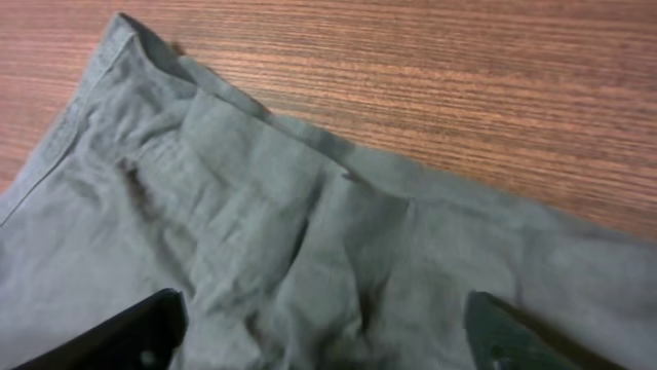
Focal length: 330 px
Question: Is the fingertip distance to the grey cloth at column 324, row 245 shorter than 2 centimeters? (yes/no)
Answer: no

